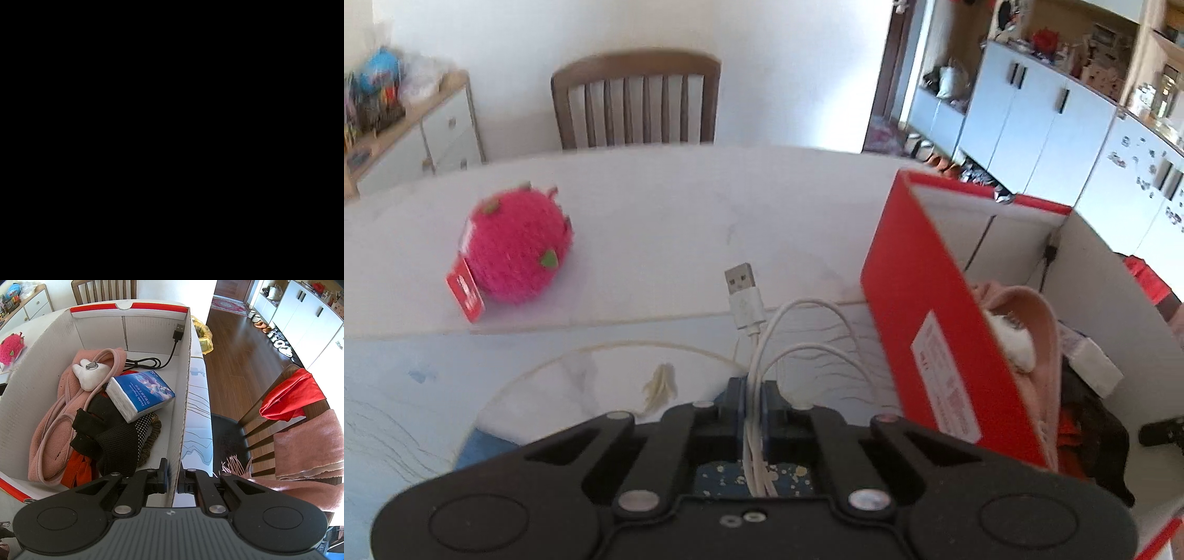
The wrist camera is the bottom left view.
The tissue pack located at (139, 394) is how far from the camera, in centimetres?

17.4 centimetres

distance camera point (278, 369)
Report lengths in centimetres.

139.4 centimetres

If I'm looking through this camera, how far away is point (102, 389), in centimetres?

18.4 centimetres

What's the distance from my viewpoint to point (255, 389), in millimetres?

1213 millimetres

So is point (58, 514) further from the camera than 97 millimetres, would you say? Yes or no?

No

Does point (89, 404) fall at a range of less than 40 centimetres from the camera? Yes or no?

Yes

